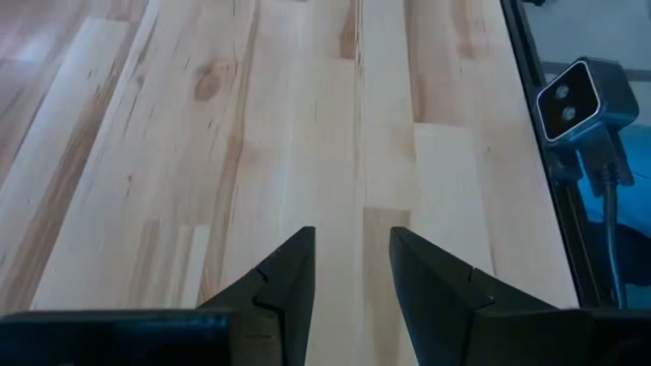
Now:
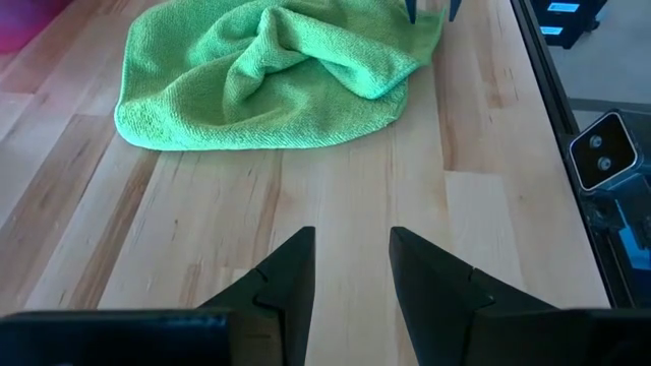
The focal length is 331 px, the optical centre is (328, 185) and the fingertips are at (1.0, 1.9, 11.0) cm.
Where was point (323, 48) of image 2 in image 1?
out of view
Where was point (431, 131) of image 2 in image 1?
[401, 83]
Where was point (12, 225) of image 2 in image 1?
out of view
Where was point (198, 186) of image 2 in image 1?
[153, 140]
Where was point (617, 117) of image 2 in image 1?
[584, 66]
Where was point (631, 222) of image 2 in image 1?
[589, 171]
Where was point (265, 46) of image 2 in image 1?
out of view
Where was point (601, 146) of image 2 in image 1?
[567, 96]
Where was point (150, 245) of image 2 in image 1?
[101, 203]
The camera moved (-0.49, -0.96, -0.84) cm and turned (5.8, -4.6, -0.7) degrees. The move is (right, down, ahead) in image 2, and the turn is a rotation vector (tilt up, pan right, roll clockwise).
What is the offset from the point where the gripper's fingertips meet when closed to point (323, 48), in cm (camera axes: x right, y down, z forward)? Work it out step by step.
In image 1: out of view, so can't triangulate
Depth by eye ~ 27.1 cm
Right of the camera = (x - centre x) * depth / focal length = (323 - 328) * 27.1 / 331 = -0.4 cm
Down from the camera = (y - centre y) * depth / focal length = (48 - 185) * 27.1 / 331 = -11.2 cm
From the fingertips = (right, down, depth) - fingertips = (-0.4, -11.2, 27.1) - (1.0, 1.9, 11.0) = (-1.4, -13.1, 16.1) cm
Would closing now pinch that exact spot? no
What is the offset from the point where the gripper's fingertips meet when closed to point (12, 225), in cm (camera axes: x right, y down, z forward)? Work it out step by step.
In image 1: out of view, so can't triangulate
Depth by eye ~ 22.4 cm
Right of the camera ~ -21.7 cm
Down from the camera ~ 2.7 cm
From the fingertips = (right, down, depth) - fingertips = (-21.7, 2.7, 22.4) - (1.0, 1.9, 11.0) = (-22.7, 0.8, 11.4) cm
Would closing now pinch that exact spot? no
